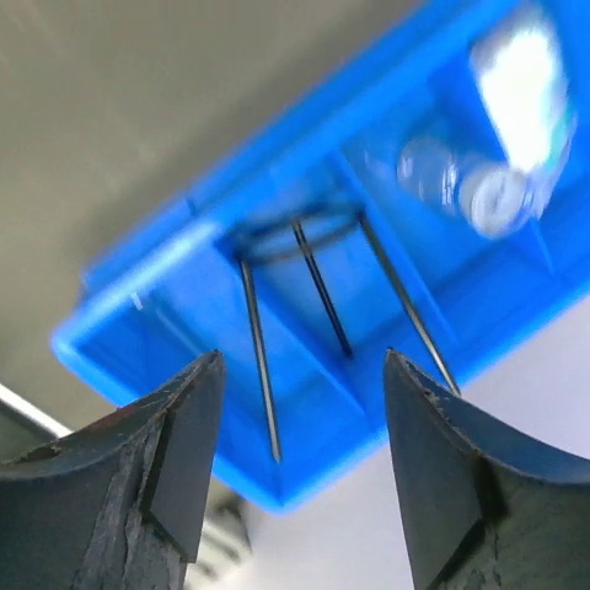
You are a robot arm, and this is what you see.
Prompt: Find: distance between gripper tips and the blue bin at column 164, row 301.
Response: 203 mm

